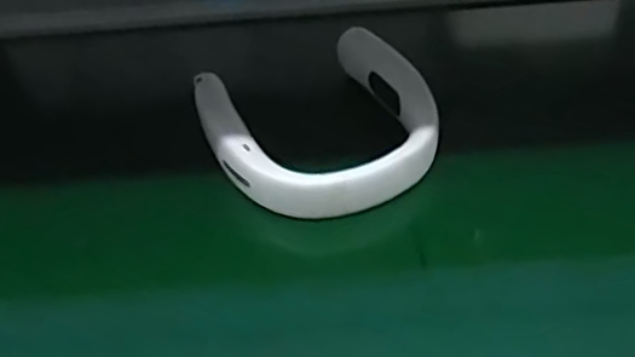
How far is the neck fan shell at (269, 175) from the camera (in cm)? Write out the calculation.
Edge pixels: (217, 161), (434, 96)
Real size ≈ 19.9 cm
Size in the image = sqrt((434 - 217)^2 + (161 - 96)^2) = 227 px
Focal length ≈ 690 px
Depth = focal length * real size / size in the image = 690 * 19.9 / 227 = 60.5 cm
